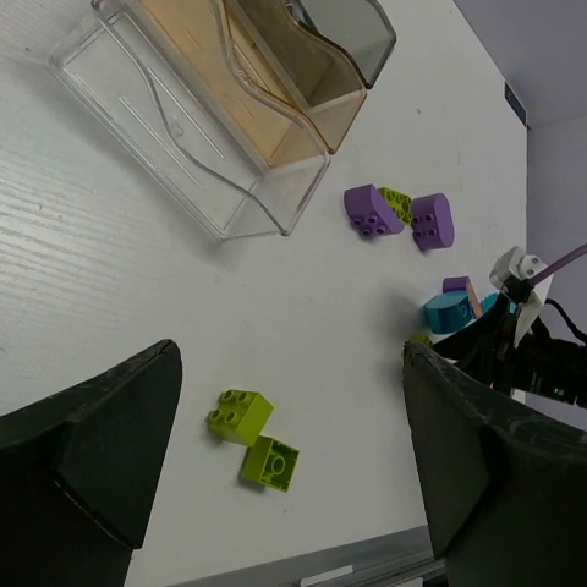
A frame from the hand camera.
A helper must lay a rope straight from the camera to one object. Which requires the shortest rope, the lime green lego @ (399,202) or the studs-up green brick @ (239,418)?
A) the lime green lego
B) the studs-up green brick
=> B
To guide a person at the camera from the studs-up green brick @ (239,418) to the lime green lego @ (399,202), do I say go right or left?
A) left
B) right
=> B
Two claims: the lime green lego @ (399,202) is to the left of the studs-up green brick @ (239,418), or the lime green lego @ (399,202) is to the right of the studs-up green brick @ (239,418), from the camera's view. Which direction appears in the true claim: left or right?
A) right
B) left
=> A
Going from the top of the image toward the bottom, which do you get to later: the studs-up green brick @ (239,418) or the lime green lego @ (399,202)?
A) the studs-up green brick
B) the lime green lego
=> A
